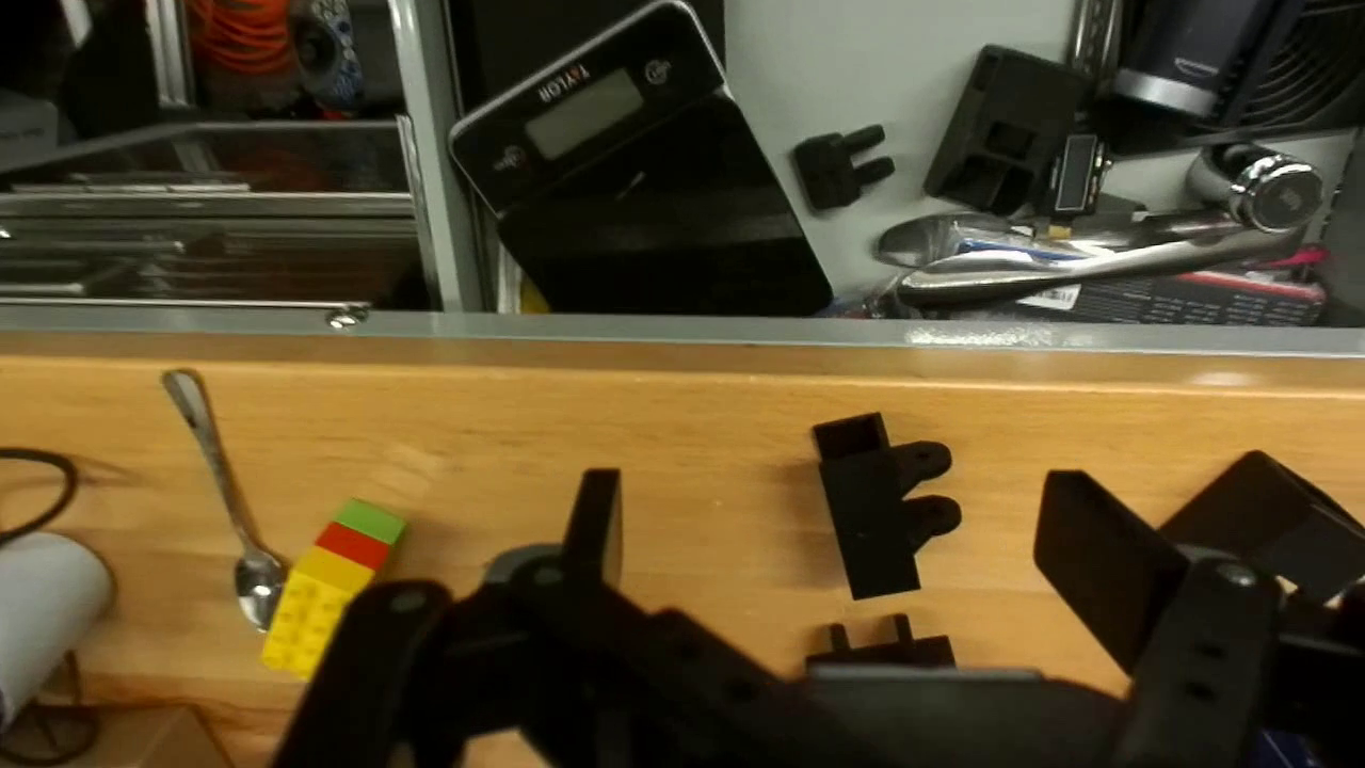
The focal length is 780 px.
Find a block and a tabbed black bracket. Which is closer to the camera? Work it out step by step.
Block: at (363, 515), depth ≈ 40.1 cm
Tabbed black bracket: at (874, 470), depth ≈ 33.0 cm
Comparison: 33.0 < 40.1
Closer: tabbed black bracket
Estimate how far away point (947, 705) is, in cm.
9.1
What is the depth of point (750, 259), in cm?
44.7
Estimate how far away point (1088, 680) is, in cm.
41.7
